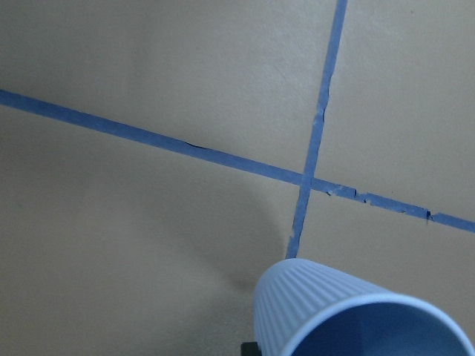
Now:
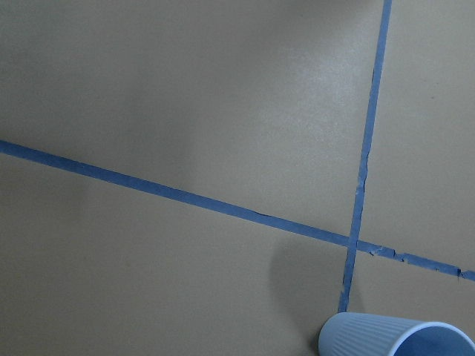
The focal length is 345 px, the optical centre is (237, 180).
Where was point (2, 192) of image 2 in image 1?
out of view
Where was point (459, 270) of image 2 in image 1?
[428, 212]
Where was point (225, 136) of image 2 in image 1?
[150, 47]
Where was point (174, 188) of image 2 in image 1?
[82, 111]
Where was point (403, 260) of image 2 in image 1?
[365, 201]
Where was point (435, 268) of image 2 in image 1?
[401, 211]
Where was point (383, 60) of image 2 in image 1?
out of view
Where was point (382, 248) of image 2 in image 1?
[341, 187]
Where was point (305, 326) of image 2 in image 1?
[246, 275]
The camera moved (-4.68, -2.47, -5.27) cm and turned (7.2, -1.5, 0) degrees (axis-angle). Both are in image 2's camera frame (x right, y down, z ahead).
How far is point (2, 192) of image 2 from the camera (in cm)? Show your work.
Same point in image 1: out of view, so can't triangulate
Depth by eye ≈ 27.0 cm
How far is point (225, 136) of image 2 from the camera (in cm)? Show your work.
Same point in image 1: (150, 47)
Lens distortion: small
Without the rotation = (150, 47) rotated by (-7.2, 1.5, 0) degrees = (163, 95)
Shift in x = 163 - 225 = -62 px
Pixels from centre = 163 - 237 = -74 px
Depth = (focal length × move right - pixels from centre × move ahead) / shift = (345 × (-4.68) - (-74) × (-5.27)) / (-62) = (-1614.6 - 389.98) / (-62) = -2004.58 / (-62) = 32.3 cm
